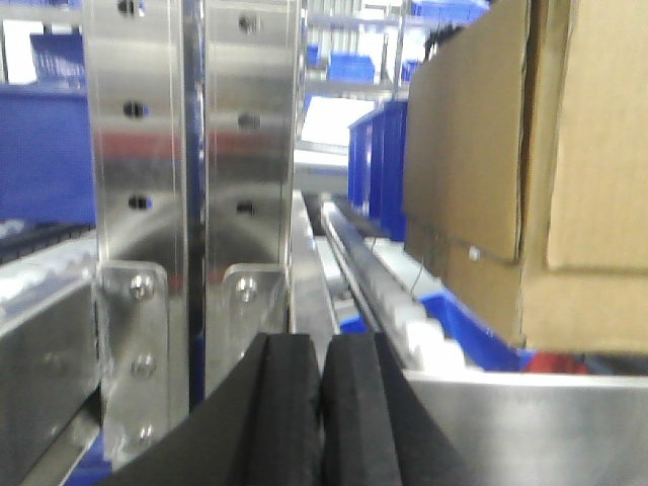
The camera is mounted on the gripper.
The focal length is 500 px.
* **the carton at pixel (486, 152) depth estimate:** 32 cm
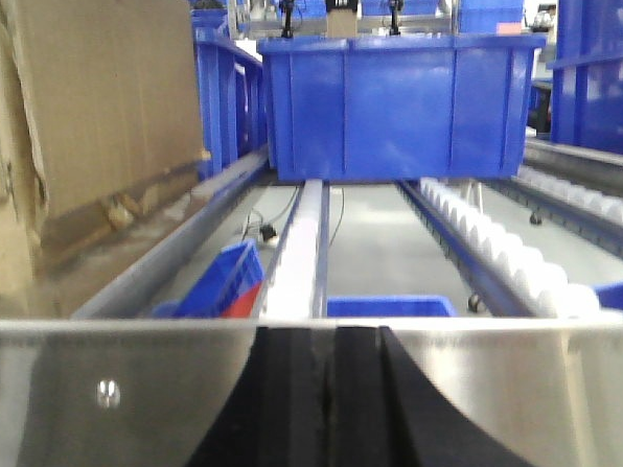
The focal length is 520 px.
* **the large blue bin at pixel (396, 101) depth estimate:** 66 cm
